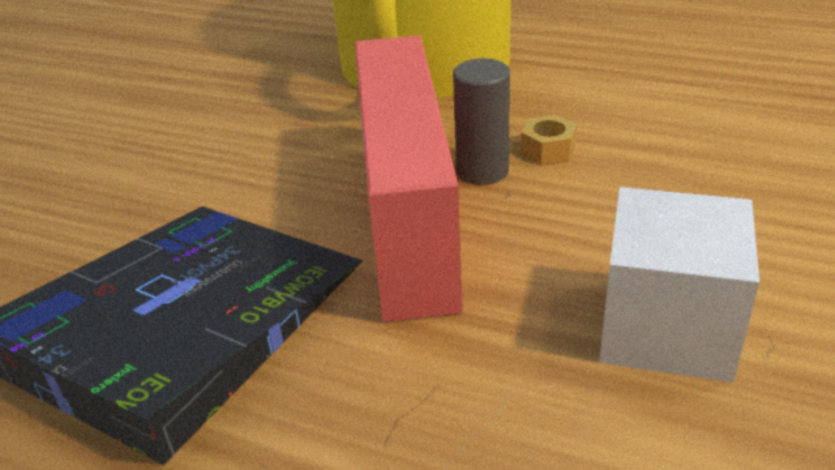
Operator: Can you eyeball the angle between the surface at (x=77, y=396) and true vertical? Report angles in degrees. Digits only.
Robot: 0
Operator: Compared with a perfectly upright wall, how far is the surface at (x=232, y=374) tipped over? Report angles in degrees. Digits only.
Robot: 0
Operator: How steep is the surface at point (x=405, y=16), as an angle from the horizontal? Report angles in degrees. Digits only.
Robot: 90
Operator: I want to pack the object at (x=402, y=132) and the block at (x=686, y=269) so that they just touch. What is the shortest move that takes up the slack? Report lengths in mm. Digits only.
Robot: 42
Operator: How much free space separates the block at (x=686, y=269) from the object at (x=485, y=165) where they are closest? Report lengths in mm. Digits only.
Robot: 66
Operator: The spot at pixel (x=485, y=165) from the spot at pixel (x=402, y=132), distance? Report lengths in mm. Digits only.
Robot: 63
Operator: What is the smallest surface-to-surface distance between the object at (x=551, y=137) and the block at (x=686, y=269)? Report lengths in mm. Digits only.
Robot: 71
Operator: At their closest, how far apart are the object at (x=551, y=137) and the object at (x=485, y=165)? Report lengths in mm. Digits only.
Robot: 9
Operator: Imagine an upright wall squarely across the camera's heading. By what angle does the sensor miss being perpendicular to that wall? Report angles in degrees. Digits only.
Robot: 53
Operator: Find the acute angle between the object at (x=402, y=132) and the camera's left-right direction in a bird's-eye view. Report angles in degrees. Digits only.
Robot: 84
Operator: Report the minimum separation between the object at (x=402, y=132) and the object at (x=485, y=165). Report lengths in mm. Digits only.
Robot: 9
